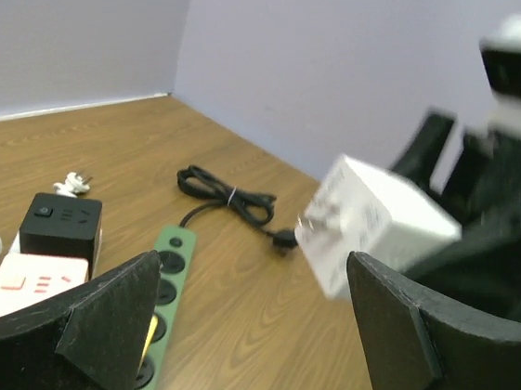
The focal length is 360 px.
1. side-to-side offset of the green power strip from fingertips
Left 104 millimeters
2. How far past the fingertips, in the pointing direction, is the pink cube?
53 millimeters
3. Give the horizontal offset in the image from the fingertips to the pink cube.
Left 173 millimeters
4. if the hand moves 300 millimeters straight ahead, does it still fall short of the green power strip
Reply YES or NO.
NO
